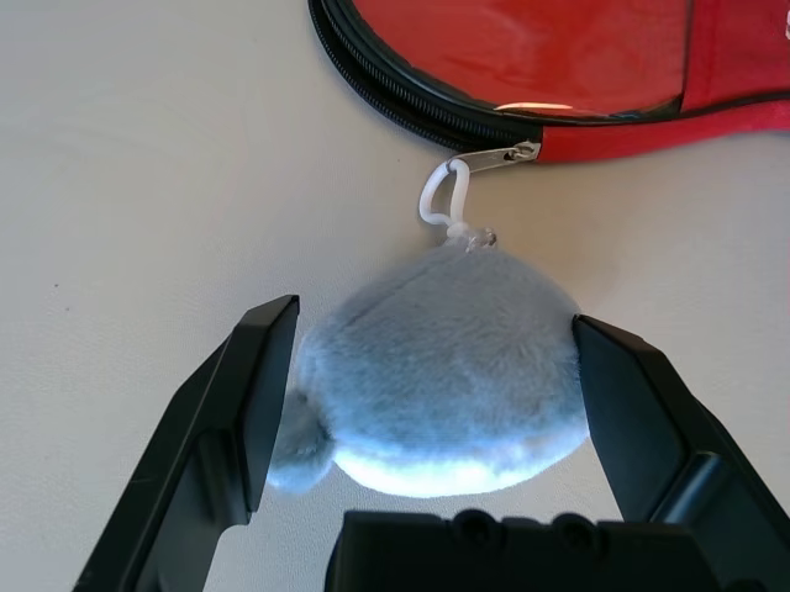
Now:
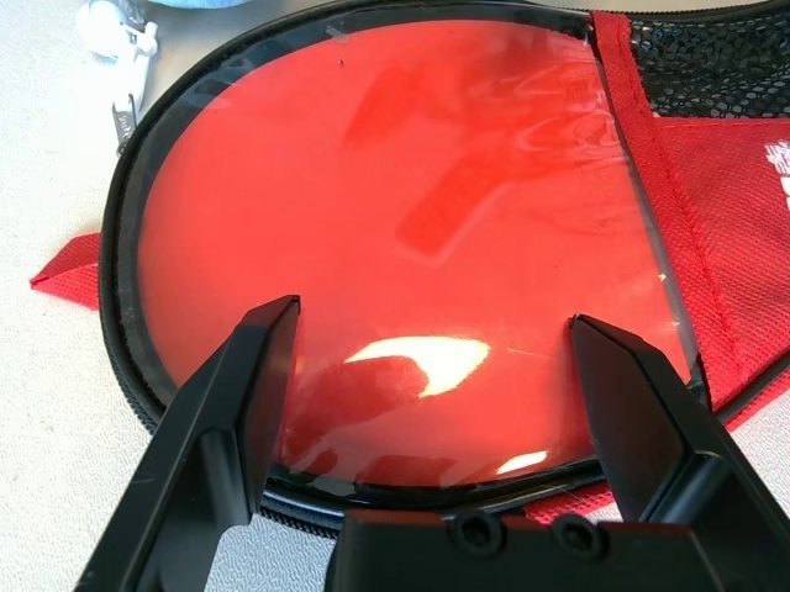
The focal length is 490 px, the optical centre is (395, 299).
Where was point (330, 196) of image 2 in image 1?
out of view
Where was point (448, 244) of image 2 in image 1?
out of view
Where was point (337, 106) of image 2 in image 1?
out of view
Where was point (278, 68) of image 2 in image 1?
out of view
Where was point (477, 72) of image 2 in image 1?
out of view
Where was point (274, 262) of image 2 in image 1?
out of view
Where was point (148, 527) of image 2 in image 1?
on the gripper
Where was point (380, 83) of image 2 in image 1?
out of view
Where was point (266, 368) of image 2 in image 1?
on the gripper
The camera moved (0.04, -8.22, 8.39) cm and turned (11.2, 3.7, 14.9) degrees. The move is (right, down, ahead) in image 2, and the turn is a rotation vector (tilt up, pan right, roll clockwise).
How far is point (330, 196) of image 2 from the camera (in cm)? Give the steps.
Same point in image 1: out of view, so can't triangulate
Depth by eye ≈ 14.7 cm
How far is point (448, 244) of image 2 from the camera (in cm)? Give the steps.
Same point in image 1: out of view, so can't triangulate
Depth by eye ≈ 13.9 cm
